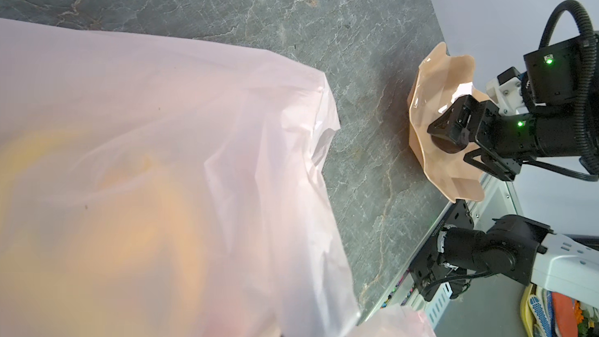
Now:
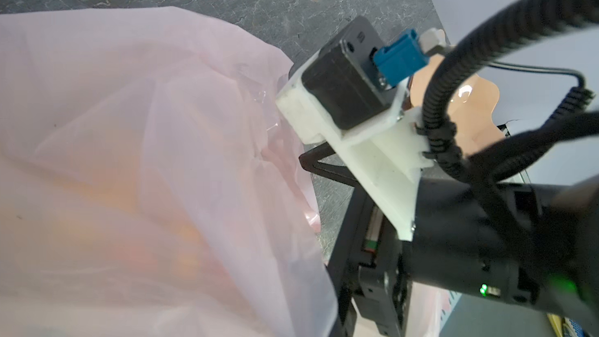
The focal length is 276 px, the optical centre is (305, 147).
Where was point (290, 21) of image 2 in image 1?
[286, 29]
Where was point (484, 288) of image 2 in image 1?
moved
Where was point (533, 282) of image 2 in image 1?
moved
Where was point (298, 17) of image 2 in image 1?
[295, 25]
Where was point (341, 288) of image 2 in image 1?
moved
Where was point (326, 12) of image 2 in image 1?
[324, 18]
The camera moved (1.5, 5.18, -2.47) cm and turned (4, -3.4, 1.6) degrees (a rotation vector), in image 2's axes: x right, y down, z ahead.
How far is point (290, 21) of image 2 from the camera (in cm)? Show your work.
Same point in image 1: (286, 29)
Lens distortion: small, but non-square pixels can throw off triangulation
Estimated depth ≈ 39.7 cm
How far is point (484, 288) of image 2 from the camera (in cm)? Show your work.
Same point in image 1: it moved, so can't triangulate
Estimated depth ≈ 12.8 cm
